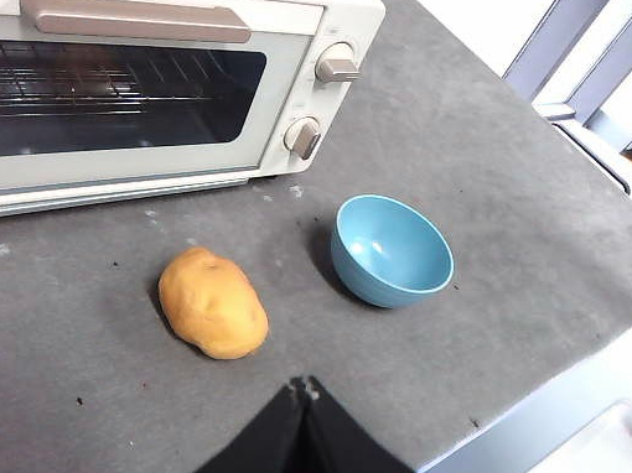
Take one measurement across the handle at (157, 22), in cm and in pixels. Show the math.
Real size ≈ 13.4 cm
Edge pixels: (21, 9), (249, 31)
Apparent size = √((249 − 21)² + (31 − 9)²) = 229 px
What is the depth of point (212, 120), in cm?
46.0
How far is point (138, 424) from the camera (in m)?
0.37
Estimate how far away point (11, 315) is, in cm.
38.8
